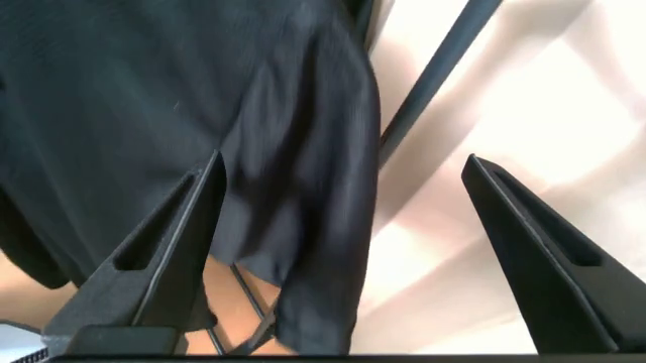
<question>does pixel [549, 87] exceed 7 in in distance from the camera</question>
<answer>yes</answer>
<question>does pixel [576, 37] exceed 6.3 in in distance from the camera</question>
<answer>yes</answer>
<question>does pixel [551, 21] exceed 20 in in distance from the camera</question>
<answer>no</answer>
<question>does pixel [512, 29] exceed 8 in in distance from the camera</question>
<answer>yes</answer>
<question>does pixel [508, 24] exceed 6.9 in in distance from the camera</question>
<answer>yes</answer>
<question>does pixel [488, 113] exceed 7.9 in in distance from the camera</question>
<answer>yes</answer>
